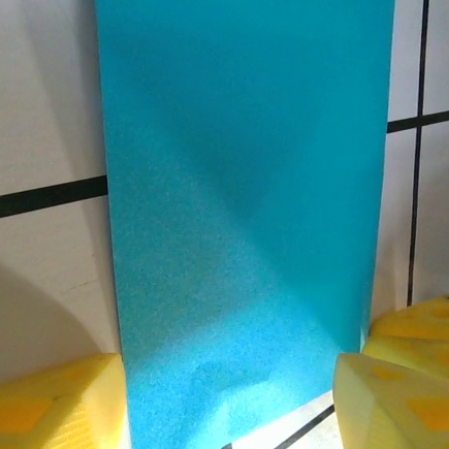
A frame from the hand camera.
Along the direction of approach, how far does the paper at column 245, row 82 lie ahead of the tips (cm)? About 3.5 cm
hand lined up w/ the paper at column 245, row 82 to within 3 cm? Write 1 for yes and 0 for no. 0
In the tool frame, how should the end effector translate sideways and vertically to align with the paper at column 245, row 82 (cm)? Right by 0.4 cm, up by 5.9 cm
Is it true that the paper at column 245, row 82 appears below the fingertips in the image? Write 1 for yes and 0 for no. 0
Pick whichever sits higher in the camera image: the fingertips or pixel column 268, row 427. The fingertips
